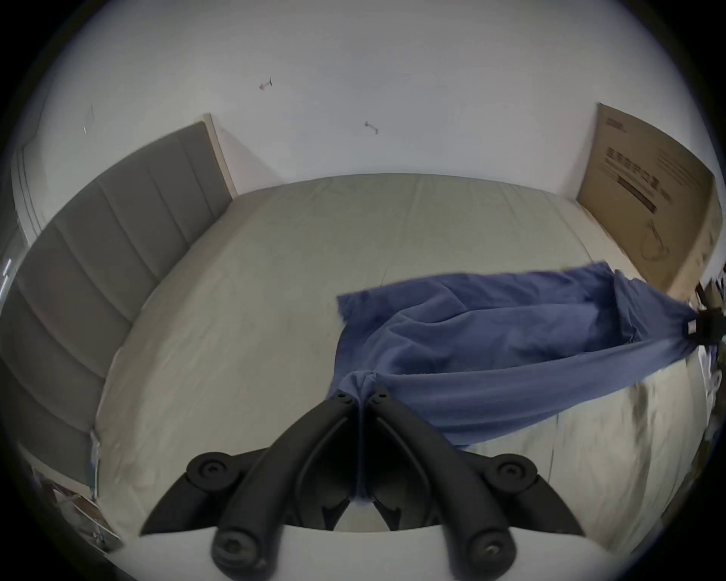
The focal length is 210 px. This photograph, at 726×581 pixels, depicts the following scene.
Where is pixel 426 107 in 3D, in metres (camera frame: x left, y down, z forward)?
(-0.201, -0.583, 0.497)

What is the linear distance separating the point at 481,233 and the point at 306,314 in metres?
0.38

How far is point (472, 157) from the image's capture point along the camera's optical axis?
0.60 meters

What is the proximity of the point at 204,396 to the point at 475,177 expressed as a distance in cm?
95.3

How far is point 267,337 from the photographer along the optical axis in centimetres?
27.7

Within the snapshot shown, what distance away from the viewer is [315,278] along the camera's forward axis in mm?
347

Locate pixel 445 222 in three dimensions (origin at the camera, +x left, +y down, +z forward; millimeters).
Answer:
(-179, -151, 432)

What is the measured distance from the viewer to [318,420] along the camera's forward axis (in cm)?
7.3

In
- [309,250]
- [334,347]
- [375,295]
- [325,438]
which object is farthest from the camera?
[309,250]

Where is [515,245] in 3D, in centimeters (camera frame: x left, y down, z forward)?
(-31.4, -9.4, 36.6)

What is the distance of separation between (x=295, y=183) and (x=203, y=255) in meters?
0.43

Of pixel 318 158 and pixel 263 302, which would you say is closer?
pixel 263 302

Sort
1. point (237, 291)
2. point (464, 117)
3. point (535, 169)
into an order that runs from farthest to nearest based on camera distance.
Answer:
point (535, 169) → point (464, 117) → point (237, 291)

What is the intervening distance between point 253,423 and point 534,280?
45.1 cm

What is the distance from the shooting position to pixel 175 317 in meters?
0.32

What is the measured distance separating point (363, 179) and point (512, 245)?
496mm

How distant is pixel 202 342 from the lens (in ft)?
0.91

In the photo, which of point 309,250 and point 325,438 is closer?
point 325,438

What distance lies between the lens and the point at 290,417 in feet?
0.67

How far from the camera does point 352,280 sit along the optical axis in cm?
33.6

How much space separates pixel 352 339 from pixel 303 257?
0.20 meters

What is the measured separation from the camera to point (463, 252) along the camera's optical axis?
36.0 centimetres

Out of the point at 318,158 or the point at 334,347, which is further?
the point at 318,158
